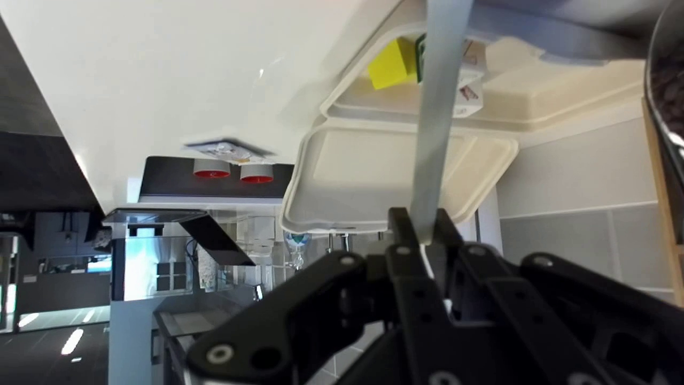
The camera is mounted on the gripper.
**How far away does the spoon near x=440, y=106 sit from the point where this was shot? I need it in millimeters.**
About 134 millimeters.

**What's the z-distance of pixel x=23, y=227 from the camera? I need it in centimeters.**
I'd say 622.4 centimeters.

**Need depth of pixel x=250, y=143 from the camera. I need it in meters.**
It's roughly 0.493 meters from the lens.

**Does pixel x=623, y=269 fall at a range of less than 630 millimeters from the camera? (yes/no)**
Yes.

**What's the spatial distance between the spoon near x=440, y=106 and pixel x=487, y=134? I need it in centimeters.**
Roughly 26.7 centimeters in a straight line.

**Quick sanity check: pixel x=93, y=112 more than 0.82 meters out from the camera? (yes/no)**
No.

